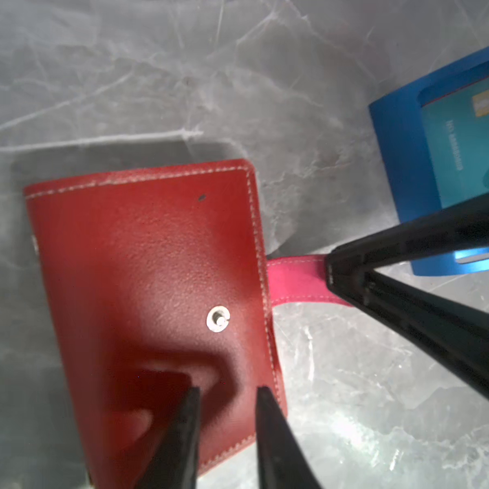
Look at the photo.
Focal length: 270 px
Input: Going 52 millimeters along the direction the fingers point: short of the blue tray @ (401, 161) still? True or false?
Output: true
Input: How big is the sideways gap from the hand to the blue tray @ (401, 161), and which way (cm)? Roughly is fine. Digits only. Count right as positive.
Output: 10
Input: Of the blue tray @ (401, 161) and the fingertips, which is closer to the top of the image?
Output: the blue tray @ (401, 161)
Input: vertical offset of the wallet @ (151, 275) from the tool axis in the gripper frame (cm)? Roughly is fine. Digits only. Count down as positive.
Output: -4
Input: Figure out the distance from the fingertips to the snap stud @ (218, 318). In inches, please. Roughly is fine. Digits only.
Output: 1
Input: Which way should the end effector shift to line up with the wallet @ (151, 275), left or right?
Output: left
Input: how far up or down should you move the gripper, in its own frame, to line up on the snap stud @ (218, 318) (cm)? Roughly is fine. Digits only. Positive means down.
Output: -2
